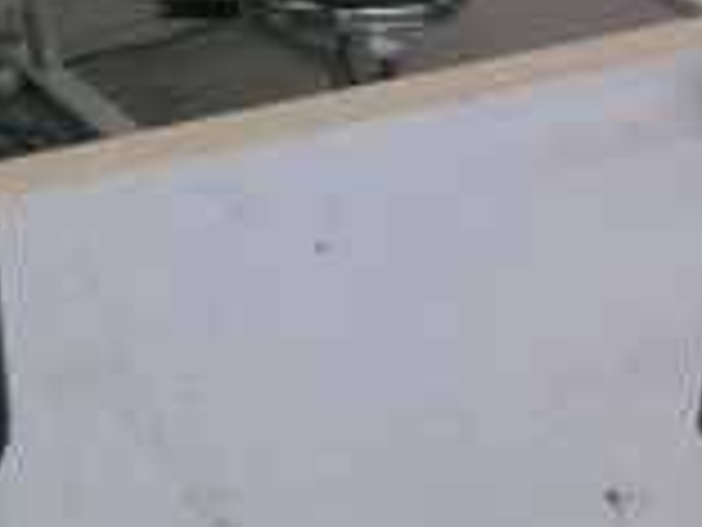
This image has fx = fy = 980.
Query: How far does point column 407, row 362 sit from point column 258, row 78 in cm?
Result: 174.1 centimetres.
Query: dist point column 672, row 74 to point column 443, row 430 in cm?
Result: 29.7 centimetres.
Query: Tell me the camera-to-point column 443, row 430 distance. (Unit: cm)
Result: 31.8 centimetres.
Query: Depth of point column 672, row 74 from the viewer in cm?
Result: 53.1 centimetres.
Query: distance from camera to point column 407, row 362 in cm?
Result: 34.4 centimetres.
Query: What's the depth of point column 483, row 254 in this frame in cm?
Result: 39.6 centimetres.
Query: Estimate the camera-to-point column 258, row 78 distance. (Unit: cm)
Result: 202.0 centimetres.
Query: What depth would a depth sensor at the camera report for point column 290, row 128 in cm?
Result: 49.3 centimetres.
